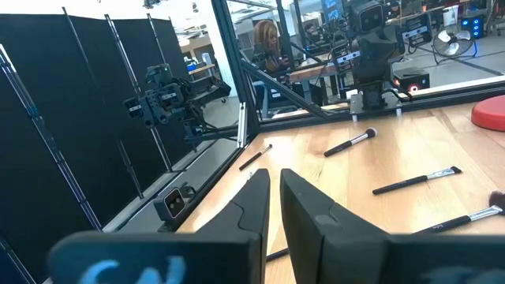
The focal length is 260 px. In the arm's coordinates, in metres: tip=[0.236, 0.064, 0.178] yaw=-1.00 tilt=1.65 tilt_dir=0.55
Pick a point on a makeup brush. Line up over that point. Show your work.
Makeup brush: pixel (463, 221)
Where the gripper would land: below the image
Gap right in the image ≈ 0.195 m
Gap up in the image ≈ 0.160 m
Image right, in the arm's axes = (cos(yaw), sin(yaw)) = (cos(-1.00), sin(-1.00)) = (0.540, -0.841)
Image up, in the arm's axes = (-sin(yaw), cos(yaw)) = (0.841, 0.540)
Move = gap right × image right + gap up × image up = 0.195 × (0.540, -0.841) + 0.160 × (0.841, 0.540) = (0.240, -0.078) m
New position = tip + move = (0.236, 0.064) + (0.240, -0.078) = (0.476, -0.014) m
Distance to move = √(0.240² + (-0.078)²) = 0.252 m
Lined up before the move (within 0.02 m)? 0.252 ≥ 0.02, so no
